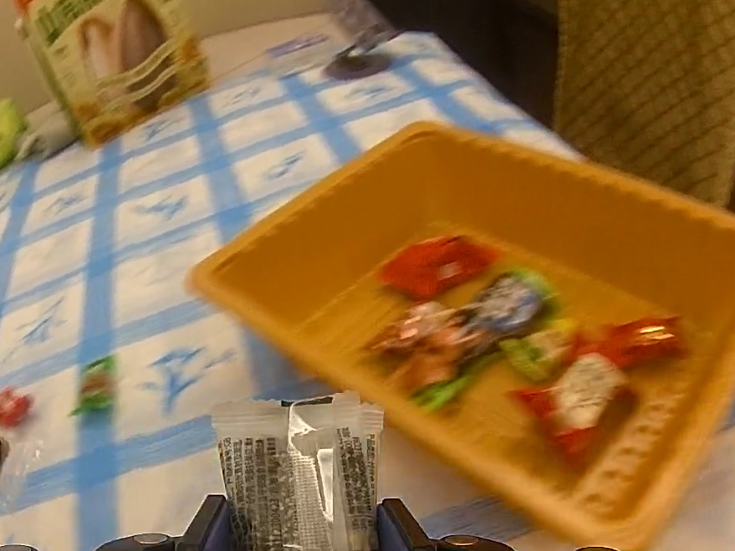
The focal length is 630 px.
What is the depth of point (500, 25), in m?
1.065
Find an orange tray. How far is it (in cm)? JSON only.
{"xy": [623, 246], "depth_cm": 33.1}
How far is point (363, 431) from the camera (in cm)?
14.7
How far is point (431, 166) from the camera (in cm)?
41.7
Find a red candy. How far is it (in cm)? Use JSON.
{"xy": [428, 269], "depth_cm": 36.9}
